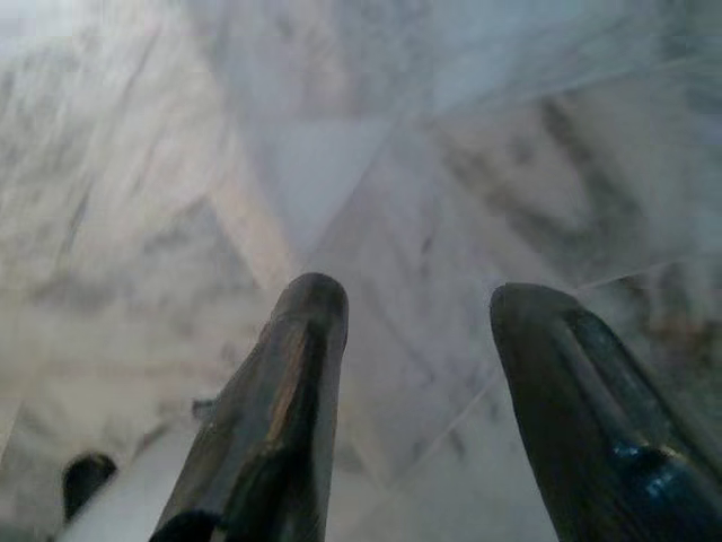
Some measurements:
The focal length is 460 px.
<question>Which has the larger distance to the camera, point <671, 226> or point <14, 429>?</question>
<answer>Point <671, 226>.</answer>
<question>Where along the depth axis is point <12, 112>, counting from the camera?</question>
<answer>Approx. 65.4 cm.</answer>
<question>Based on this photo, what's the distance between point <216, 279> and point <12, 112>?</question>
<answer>Approx. 38.3 cm.</answer>
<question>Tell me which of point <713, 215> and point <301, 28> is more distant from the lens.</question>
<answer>Point <713, 215>.</answer>
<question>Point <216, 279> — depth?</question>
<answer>Approx. 65.1 cm.</answer>
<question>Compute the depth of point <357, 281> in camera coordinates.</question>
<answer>Approx. 66.6 cm.</answer>
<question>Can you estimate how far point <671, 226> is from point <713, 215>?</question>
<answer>Approx. 9.8 cm.</answer>
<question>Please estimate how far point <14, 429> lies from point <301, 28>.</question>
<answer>Approx. 70.4 cm.</answer>
